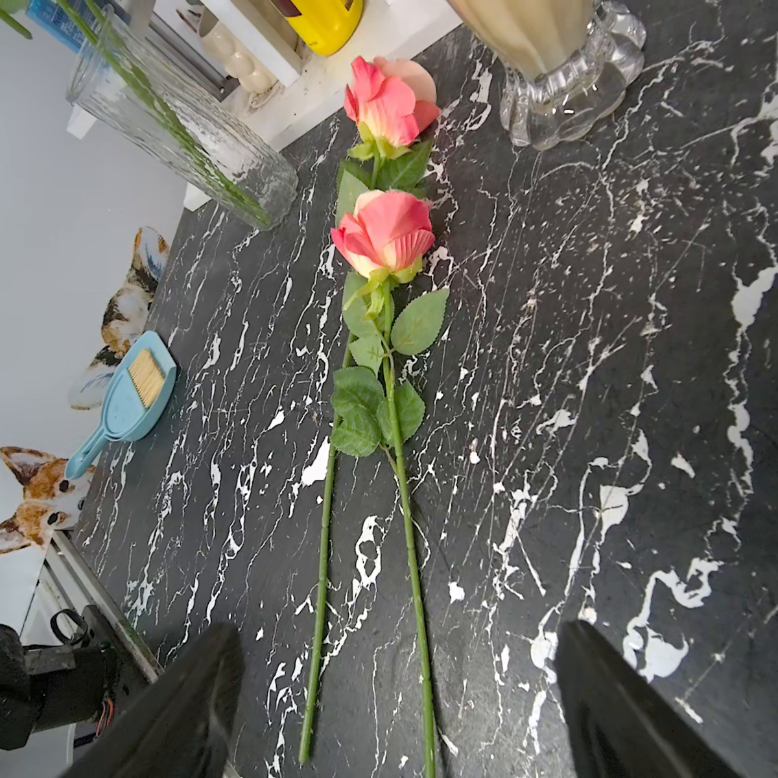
Query: does the knobbly rose stem at [389, 371] fall within 100 mm of gripper tips
Answer in JSON.
Result: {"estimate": false}
